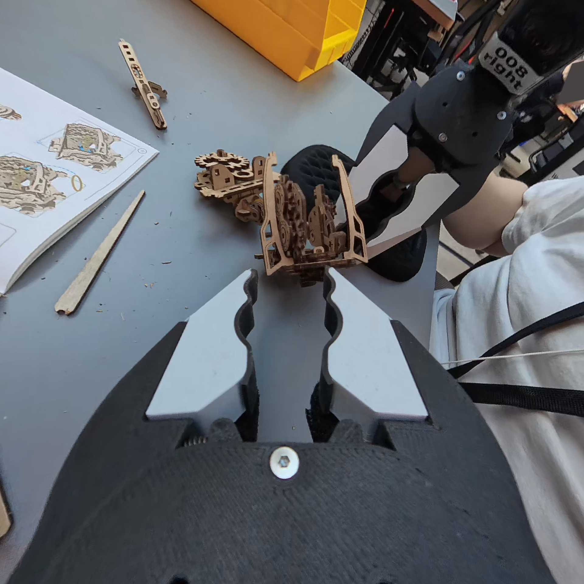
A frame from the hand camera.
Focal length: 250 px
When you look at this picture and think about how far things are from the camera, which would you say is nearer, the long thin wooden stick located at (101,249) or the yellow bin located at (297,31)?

The long thin wooden stick is nearer.

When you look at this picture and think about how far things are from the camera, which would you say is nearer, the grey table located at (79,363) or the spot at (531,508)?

The grey table located at (79,363) is nearer.

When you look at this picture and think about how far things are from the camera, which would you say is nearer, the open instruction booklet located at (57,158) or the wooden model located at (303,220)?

The wooden model is nearer.

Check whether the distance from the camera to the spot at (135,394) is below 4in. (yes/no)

Yes

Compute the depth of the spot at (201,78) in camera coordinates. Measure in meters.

0.283m, roughly.

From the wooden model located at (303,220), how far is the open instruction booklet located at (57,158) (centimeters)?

About 17.9cm, straight-line.

